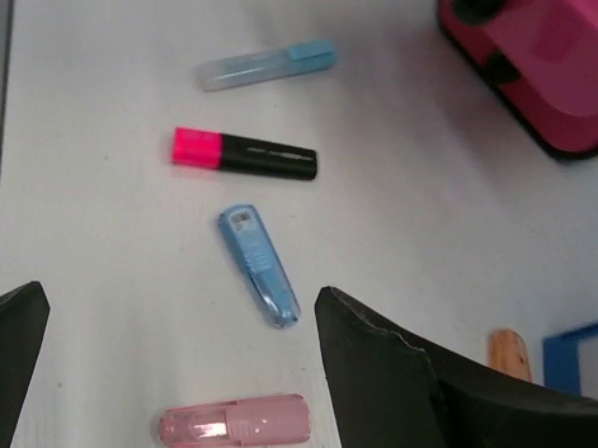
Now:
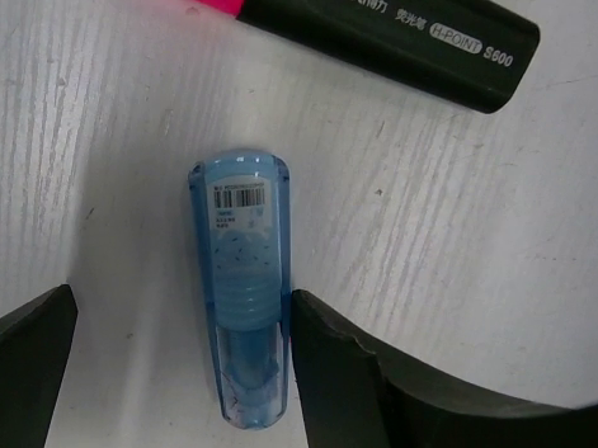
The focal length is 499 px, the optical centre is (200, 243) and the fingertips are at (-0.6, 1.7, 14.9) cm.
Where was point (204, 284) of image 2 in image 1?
[237, 261]
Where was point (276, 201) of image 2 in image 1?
[254, 216]
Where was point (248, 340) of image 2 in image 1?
[267, 274]
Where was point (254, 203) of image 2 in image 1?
[247, 219]
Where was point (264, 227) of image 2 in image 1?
[255, 226]
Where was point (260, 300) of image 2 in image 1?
[266, 257]
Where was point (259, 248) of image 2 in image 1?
[256, 234]
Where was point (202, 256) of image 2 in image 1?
[233, 246]
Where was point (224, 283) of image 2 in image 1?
[248, 252]
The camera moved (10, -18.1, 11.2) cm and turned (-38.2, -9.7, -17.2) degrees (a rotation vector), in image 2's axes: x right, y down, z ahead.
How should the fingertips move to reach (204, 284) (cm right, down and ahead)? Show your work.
In image 1: (237, 261)
Lens distortion: small
Corrected for the turn = (237, 261) rotated by (38.2, 9.7, 17.2) degrees = (396, -91)
Parallax in y = -91 - 284 = -375 px
Pixels from centre = -91 - 243 = -334 px
Depth = (focal length × move down - pixels from centre × move ahead) / parallax = (499 × (-18.1) - (-334) × 11.2) / (-375) = (-9031.9 - (-3740.8)) / (-375) = -5291.1 / (-375) = 14.1 cm
Right of the camera = (x - centre x) × depth / focal length = (204 - 200) × 14.1 / 499 = 0.1 cm
Down from the camera = (y - centre y) × depth / focal length = (284 - 243) × 14.1 / 499 = 1.2 cm
From the fingertips = (right, down, depth) - fingertips = (0.1, 1.2, 14.1) - (-0.6, 1.7, 14.9) = (0.7, -0.5, -0.8) cm
If I closed now, would that point be between the fingertips? yes
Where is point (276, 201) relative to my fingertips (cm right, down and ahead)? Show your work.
In image 1: (254, 216)
Lens distortion: small
Corrected for the turn = (254, 216) rotated by (38.2, 9.7, 17.2) degrees = (447, -156)
Parallax in y = -156 - 201 = -357 px
Pixels from centre = -156 - 243 = -399 px
Depth = (focal length × move down - pixels from centre × move ahead) / parallax = (499 × (-18.1) - (-399) × 11.2) / (-357) = (-9031.9 - (-4468.8)) / (-357) = -4563.1 / (-357) = 12.8 cm
Right of the camera = (x - centre x) × depth / focal length = (276 - 200) × 12.8 / 499 = 1.9 cm
Down from the camera = (y - centre y) × depth / focal length = (201 - 243) × 12.8 / 499 = -1.1 cm
From the fingertips = (right, down, depth) - fingertips = (1.9, -1.1, 12.8) - (-0.6, 1.7, 14.9) = (2.5, -2.8, -2.1) cm
If I closed now, would that point be between the fingertips? no
